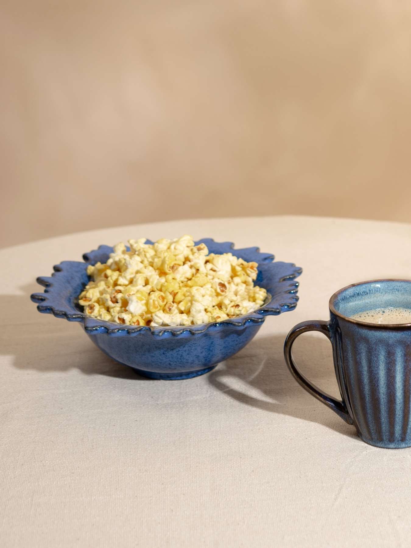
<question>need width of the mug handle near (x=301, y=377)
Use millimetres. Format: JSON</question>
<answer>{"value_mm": 38}</answer>
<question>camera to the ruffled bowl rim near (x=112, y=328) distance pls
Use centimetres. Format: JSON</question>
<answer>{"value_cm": 75}</answer>
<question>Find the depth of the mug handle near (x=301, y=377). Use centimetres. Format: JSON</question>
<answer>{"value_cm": 76}</answer>
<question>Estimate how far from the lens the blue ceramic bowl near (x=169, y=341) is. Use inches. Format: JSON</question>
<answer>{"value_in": 31}</answer>
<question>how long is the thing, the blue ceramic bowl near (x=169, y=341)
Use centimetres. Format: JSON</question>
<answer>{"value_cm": 20}</answer>
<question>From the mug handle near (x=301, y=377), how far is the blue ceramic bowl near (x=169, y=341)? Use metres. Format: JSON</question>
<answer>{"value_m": 0.11}</answer>
